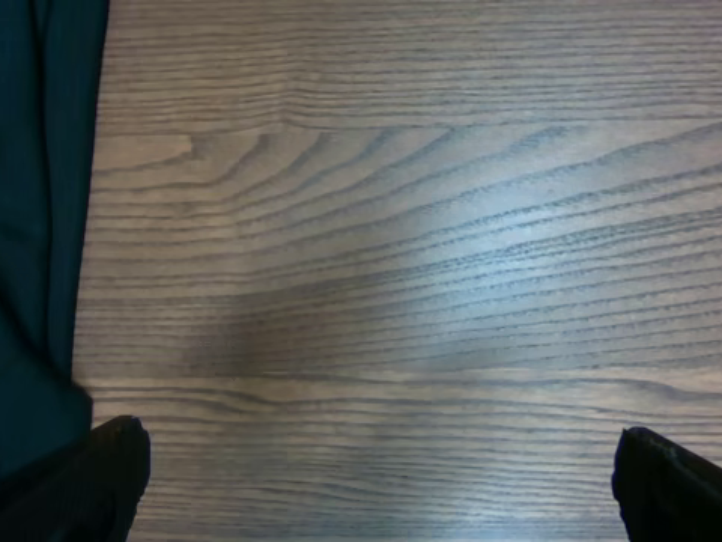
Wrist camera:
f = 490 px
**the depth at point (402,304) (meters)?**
It's about 0.241 meters away.

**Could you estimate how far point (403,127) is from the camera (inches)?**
It's about 9.6 inches away.

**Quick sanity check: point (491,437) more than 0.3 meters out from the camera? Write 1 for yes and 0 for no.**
0

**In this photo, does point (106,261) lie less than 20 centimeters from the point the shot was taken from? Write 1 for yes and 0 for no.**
0

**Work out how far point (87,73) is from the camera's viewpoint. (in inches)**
That's 10.0 inches.

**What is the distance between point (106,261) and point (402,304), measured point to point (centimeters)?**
~15.2 centimeters

